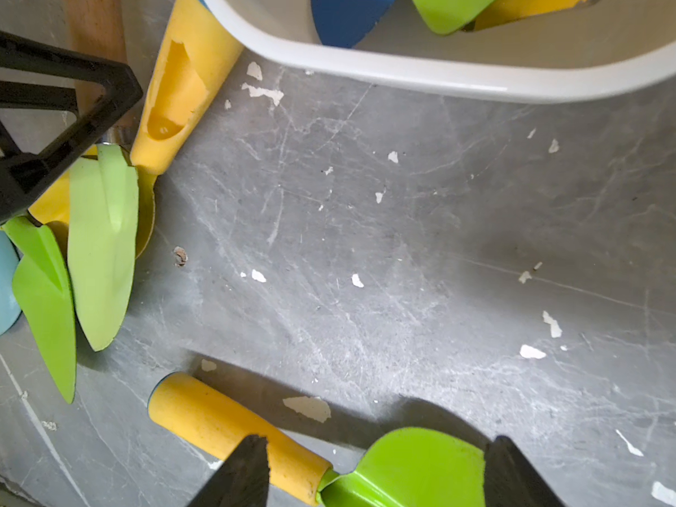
camera range to the point at (658, 252): 13.3 cm.
the point at (16, 336) depth (from camera): 28.1 cm.
distance from camera to the point at (257, 187): 19.4 cm.
3D dist the point at (16, 336) to the point at (257, 187): 21.9 cm.
lens-to-point at (527, 505) distance: 7.0 cm.
the point at (379, 428) to the point at (345, 374) straight line: 2.9 cm.
which farther the point at (672, 344) or the point at (345, 374): The point at (345, 374).
camera-to-point at (379, 428) distance: 18.5 cm.
